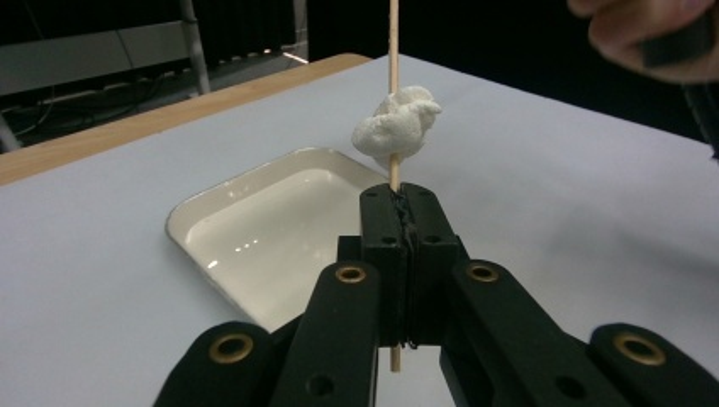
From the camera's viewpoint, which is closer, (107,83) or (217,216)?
(217,216)

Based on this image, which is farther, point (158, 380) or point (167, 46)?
point (167, 46)

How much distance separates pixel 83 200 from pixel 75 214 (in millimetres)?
16

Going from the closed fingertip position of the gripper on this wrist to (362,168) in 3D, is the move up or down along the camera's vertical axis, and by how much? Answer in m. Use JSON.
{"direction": "up", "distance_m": 0.036}

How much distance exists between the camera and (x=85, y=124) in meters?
1.584

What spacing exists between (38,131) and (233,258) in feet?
5.934

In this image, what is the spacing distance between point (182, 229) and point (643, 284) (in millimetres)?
314

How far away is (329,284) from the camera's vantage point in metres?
0.072

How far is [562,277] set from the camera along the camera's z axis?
0.246m

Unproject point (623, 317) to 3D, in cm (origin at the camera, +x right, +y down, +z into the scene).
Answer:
(16.1, 7.0, 22.3)

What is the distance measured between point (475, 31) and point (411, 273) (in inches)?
35.11

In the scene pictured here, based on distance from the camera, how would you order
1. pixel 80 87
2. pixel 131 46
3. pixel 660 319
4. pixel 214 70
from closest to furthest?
pixel 660 319 < pixel 131 46 < pixel 80 87 < pixel 214 70

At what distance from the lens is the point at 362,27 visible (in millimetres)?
1181

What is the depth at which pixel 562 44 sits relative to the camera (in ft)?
2.309

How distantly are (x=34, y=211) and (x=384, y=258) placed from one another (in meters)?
0.307

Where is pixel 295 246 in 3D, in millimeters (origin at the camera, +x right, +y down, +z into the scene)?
(-43, 29, 251)

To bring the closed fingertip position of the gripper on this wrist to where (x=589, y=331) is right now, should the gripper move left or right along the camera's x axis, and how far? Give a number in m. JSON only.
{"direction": "right", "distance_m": 0.125}

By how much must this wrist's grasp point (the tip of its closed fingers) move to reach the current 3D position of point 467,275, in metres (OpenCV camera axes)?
(0.012, 0.007, -0.040)

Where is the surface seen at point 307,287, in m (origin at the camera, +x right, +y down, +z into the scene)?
(-0.032, 0.051, 0.226)

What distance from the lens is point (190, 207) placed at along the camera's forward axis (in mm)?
258

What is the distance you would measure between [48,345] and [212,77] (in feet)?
7.168

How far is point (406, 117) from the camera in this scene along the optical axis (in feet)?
0.435

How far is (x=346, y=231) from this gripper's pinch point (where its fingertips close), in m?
0.154

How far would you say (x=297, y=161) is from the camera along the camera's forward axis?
316 millimetres

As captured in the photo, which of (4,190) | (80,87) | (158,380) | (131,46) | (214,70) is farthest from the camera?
(214,70)

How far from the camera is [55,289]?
21.6 cm

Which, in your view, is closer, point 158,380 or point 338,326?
point 338,326
